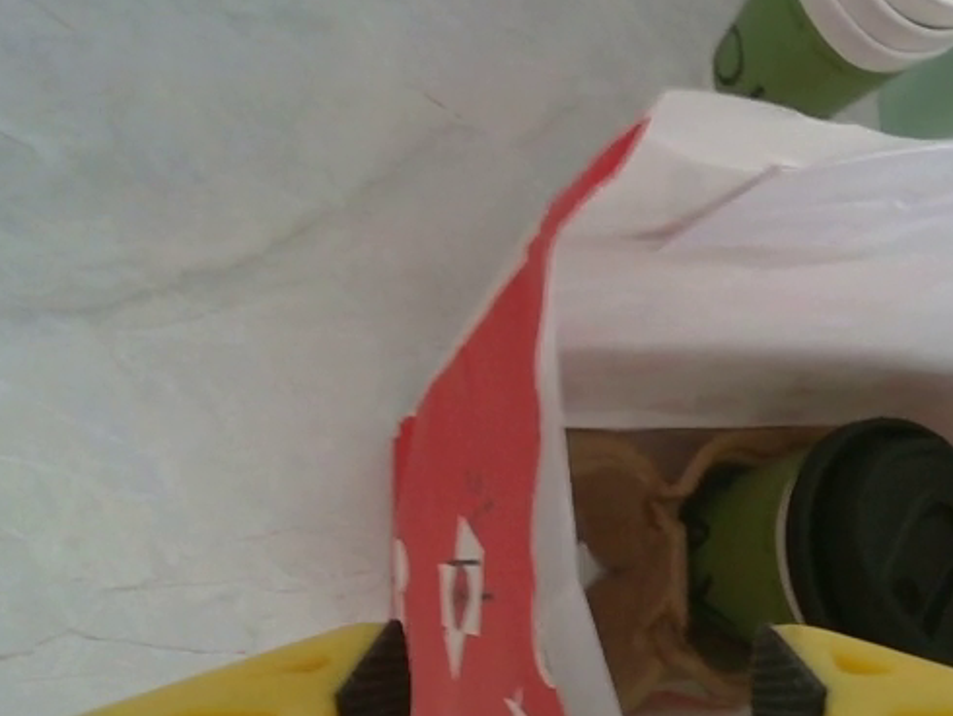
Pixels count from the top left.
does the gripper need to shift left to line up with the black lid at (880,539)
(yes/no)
no
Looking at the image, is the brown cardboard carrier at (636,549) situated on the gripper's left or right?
right
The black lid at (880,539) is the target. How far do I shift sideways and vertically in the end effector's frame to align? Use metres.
right by 0.091 m and down by 0.072 m
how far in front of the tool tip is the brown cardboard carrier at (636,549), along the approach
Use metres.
0.164 m
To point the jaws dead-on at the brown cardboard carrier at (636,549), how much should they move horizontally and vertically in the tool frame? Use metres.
right by 0.023 m and down by 0.114 m
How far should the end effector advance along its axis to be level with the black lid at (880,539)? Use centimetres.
11.6 cm
